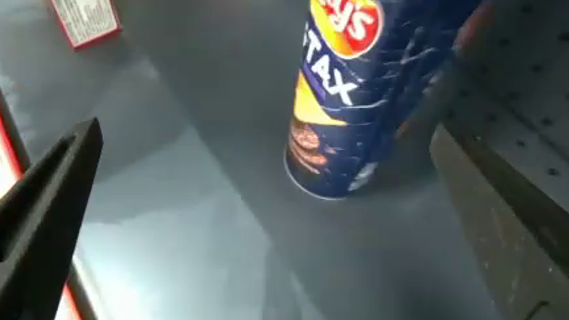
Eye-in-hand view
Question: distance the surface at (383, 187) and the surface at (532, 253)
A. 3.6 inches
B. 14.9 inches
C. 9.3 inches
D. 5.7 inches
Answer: C

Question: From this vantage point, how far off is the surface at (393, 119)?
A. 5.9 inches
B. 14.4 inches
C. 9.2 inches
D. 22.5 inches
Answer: C

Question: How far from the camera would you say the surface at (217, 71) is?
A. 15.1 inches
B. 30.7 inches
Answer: A

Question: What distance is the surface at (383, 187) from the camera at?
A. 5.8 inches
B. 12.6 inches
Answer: B

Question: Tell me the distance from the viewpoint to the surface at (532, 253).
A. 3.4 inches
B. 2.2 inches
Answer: A

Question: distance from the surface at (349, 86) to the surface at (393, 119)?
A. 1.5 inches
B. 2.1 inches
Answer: A

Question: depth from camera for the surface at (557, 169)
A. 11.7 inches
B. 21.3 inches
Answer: A

